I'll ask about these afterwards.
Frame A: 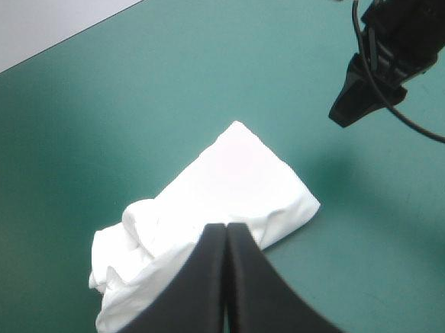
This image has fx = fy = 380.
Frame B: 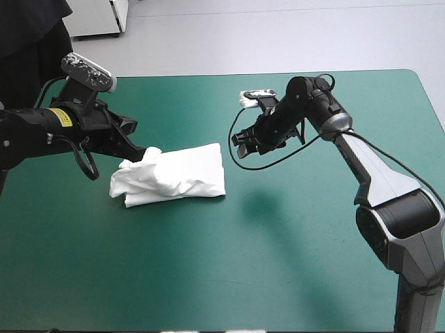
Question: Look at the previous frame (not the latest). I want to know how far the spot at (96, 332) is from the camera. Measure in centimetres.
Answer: 42.9

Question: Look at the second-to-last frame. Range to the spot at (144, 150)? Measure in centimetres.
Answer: 51.5

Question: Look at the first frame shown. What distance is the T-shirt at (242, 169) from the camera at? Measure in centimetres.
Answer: 48.8

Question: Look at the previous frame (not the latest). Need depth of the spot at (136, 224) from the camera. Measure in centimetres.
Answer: 45.0

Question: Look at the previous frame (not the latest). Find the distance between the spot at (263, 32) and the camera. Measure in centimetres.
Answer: 57.9

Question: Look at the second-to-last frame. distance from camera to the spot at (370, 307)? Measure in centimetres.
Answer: 41.6

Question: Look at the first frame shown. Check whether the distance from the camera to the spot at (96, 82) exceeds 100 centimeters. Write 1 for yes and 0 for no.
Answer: 0

